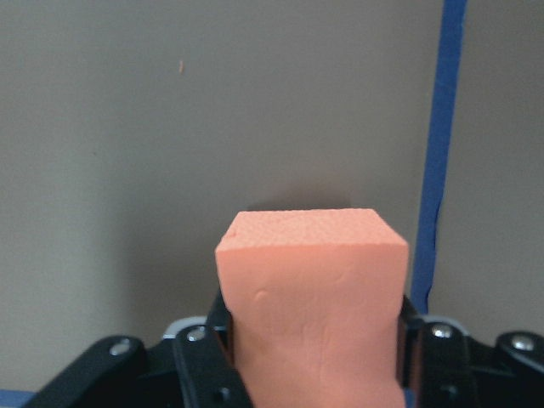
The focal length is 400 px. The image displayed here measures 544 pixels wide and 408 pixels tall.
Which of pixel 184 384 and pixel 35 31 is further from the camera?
pixel 35 31

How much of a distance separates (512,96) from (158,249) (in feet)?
0.558

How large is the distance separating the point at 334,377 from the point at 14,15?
0.196 metres

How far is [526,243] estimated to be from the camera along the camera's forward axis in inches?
7.01

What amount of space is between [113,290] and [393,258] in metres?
0.135

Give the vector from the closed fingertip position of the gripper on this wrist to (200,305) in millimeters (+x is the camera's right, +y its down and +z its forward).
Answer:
(-49, 10, 29)

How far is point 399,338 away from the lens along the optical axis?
12.7 centimetres

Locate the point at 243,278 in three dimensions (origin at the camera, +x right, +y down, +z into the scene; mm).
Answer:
(-11, 23, 122)

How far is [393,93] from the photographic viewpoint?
17.0 centimetres

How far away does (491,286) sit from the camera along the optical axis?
182 millimetres

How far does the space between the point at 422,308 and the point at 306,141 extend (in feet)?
0.309

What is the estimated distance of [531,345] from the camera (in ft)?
0.334

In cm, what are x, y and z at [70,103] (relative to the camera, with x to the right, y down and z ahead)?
(-9.2, -4.4, 17.6)

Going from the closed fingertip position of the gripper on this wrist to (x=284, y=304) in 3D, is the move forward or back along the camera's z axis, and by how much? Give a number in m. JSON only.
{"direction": "back", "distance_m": 0.036}

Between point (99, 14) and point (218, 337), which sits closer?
point (218, 337)

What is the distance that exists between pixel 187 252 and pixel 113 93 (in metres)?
0.078

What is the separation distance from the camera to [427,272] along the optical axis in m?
0.182

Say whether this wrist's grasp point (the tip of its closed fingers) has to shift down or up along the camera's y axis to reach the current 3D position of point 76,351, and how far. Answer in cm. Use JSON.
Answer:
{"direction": "down", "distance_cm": 3.4}

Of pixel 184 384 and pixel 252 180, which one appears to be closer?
pixel 184 384

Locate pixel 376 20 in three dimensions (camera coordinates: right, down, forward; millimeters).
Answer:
(41, -76, 166)

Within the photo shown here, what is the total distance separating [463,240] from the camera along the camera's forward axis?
0.587 ft

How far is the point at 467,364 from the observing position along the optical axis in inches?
3.69

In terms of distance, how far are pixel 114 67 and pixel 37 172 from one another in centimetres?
6.0

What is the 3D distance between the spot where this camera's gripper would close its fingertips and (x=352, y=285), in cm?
4.2

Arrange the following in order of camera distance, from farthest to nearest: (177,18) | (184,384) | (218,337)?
(177,18)
(218,337)
(184,384)

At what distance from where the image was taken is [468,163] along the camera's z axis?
174mm

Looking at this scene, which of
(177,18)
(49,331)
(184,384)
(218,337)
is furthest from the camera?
(49,331)
